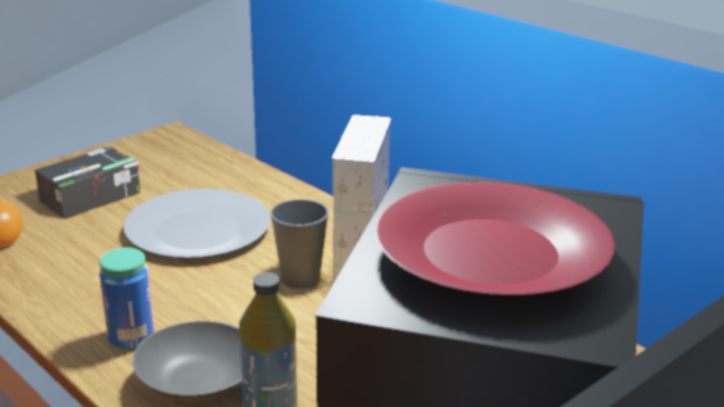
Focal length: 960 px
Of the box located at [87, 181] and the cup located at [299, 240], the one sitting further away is the box.
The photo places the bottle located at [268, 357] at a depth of 1.09m.
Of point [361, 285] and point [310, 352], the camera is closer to point [361, 285].
